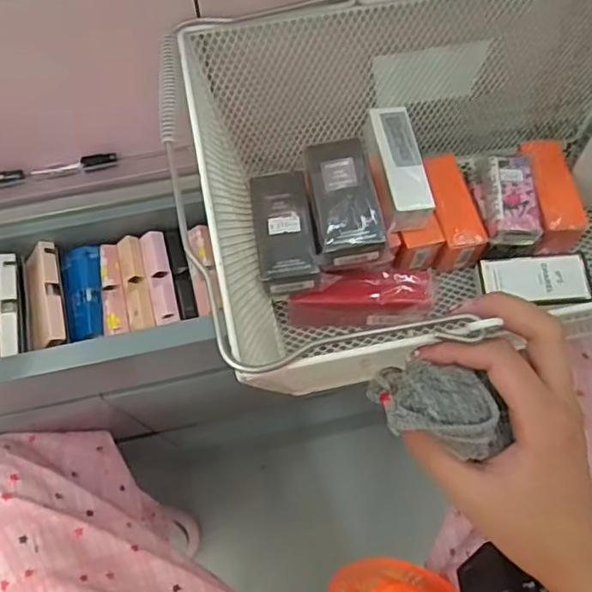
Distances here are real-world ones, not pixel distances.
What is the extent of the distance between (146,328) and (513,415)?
31.5 cm

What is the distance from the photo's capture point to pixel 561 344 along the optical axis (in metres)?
0.279

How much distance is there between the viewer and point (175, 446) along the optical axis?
1107 mm

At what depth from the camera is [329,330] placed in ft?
1.521

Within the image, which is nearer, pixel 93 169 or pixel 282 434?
pixel 93 169

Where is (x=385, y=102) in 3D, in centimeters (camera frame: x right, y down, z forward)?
(7.0, -15.0, 46.6)

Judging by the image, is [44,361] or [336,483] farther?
[336,483]

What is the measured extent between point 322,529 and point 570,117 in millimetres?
844

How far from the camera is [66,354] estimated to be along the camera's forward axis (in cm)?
48.8

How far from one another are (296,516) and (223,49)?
908mm

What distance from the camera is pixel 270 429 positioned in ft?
3.665

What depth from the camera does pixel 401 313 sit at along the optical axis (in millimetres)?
430

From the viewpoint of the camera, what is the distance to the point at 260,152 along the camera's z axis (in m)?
0.483

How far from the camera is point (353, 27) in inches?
16.29

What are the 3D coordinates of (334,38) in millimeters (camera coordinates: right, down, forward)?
(27, -179, 418)

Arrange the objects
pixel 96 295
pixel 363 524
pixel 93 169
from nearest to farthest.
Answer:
pixel 93 169, pixel 96 295, pixel 363 524

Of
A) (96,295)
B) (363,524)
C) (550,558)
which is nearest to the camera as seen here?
(550,558)

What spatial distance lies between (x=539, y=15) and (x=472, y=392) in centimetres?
30.6

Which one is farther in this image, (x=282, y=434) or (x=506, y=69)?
(x=282, y=434)

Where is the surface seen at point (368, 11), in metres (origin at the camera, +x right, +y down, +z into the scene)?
(0.049, -0.193, 0.407)

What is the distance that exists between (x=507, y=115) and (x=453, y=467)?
33.2cm

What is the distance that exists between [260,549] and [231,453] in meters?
0.182

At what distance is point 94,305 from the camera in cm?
50.8
